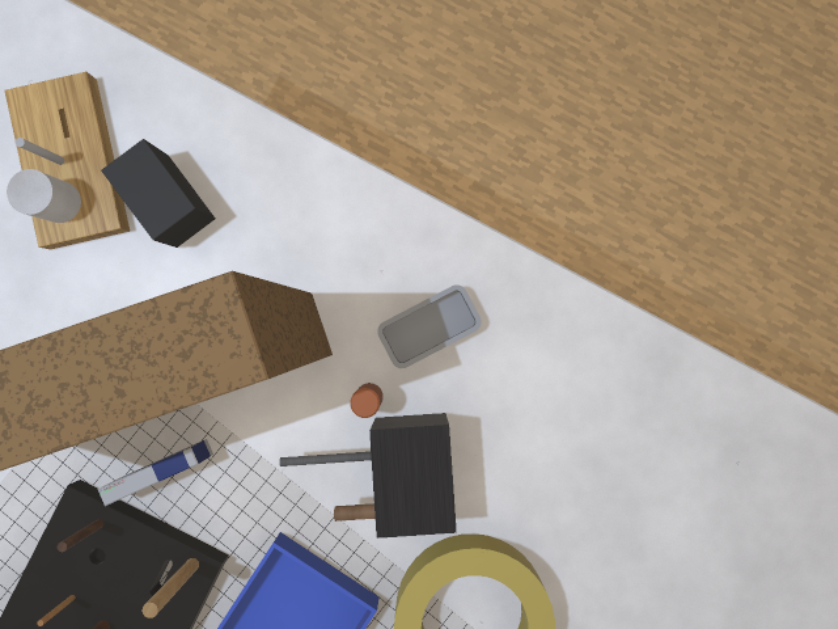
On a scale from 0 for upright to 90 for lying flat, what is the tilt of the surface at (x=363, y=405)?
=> 90°
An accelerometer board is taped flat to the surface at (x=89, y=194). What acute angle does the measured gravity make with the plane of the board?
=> 90°
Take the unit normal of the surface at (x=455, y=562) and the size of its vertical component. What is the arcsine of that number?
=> 90°
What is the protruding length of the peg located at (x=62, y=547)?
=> 37 millimeters
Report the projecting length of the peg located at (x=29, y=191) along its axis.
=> 28 millimeters
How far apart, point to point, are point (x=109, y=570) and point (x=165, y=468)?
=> 92 millimeters
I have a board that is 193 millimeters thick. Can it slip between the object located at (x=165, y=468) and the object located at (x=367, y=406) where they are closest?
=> No
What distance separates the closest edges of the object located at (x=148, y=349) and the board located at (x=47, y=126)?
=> 90 millimeters
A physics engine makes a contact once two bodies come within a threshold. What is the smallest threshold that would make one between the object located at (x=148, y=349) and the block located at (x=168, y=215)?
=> 66 millimeters
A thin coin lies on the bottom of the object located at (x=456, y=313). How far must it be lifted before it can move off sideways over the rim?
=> 9 millimeters
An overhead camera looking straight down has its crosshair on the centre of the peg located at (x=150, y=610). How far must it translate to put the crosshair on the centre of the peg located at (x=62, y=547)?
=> 74 millimeters
